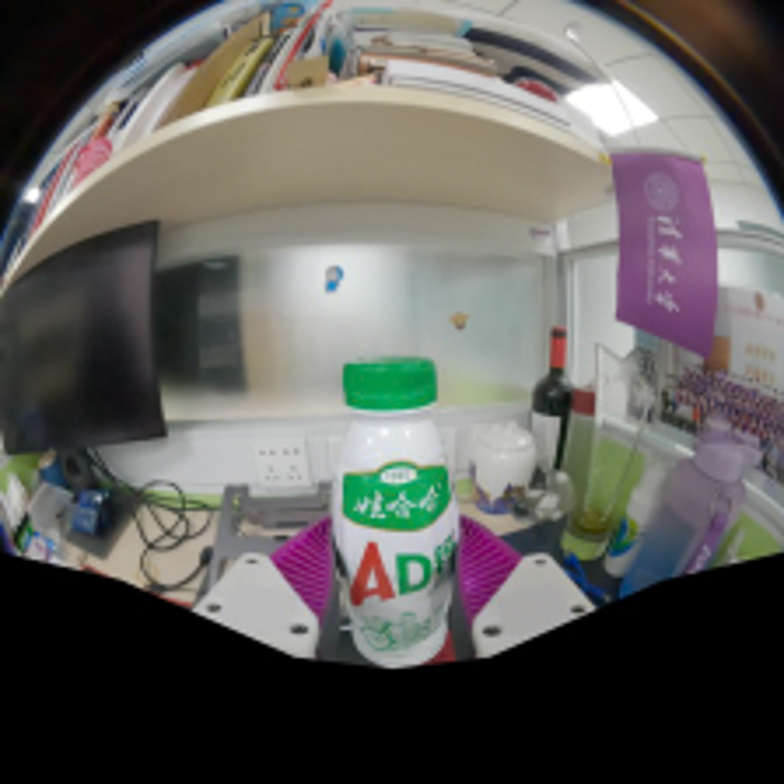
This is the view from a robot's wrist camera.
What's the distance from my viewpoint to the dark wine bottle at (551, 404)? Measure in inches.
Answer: Approximately 16.8 inches.
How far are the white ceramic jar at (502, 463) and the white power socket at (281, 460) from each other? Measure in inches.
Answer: Approximately 12.4 inches.
